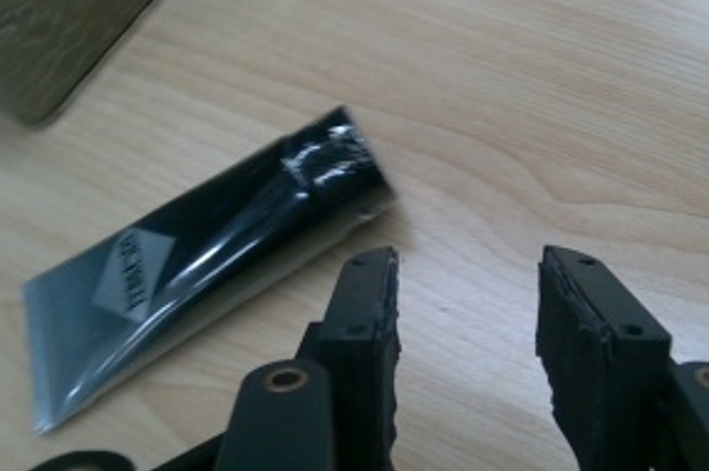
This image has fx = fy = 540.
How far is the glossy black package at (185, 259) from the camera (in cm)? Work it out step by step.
Actual span ~ 4.2 cm
Endpoints: (153, 211), (220, 313)
Apparent span = sqrt((220 - 153)**2 + (313 - 211)**2) = 122 px
Distance from the camera = focal length * actual span / apparent span = 540 * 4.2 / 122 = 18.6 cm
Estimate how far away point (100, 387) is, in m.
0.179
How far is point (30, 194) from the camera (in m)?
0.226
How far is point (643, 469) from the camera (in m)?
0.076
